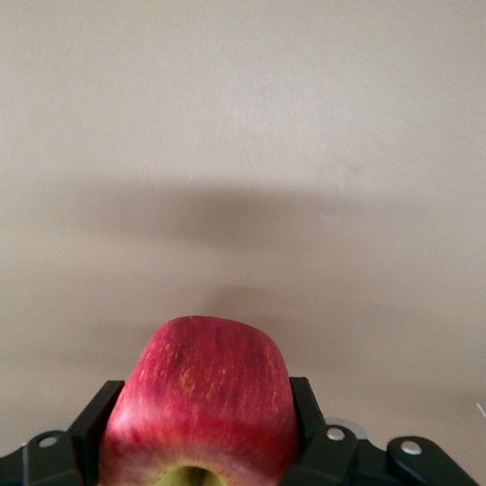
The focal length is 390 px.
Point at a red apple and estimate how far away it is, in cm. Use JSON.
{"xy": [203, 415], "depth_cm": 10.7}
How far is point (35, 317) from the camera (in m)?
0.241
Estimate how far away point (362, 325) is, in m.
0.232
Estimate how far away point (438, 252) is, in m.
0.220
